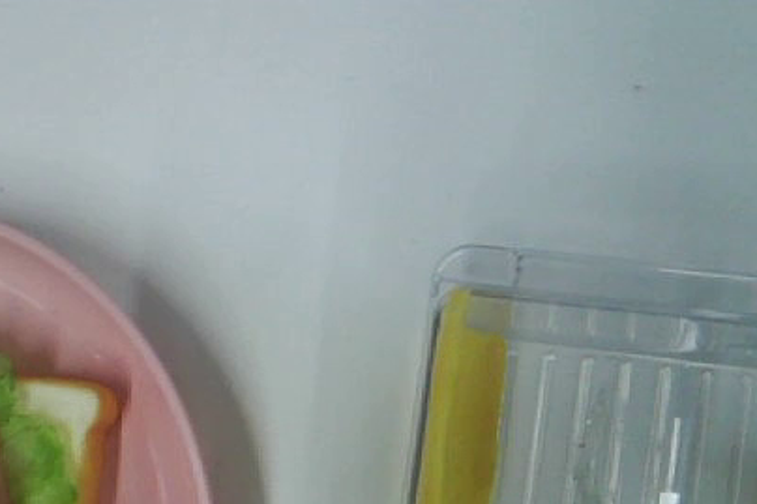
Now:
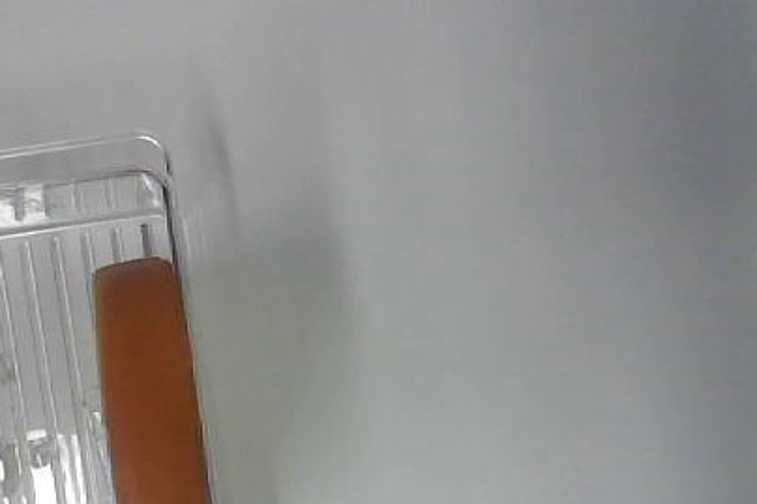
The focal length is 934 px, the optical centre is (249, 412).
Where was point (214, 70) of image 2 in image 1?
out of view
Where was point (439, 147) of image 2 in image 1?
out of view
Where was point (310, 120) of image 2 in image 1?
out of view
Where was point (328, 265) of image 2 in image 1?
out of view
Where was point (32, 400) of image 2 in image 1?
out of view
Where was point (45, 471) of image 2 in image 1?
out of view
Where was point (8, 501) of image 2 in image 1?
out of view
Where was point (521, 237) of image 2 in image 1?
out of view
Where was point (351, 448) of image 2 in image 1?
out of view
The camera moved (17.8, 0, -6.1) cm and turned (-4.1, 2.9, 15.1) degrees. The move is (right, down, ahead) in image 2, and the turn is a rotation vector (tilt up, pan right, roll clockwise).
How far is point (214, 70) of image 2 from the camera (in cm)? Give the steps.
Match in image 1: out of view, so can't triangulate
Depth ≈ 33.1 cm
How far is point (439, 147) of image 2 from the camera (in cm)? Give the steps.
Match in image 1: out of view, so can't triangulate
Depth ≈ 32.8 cm
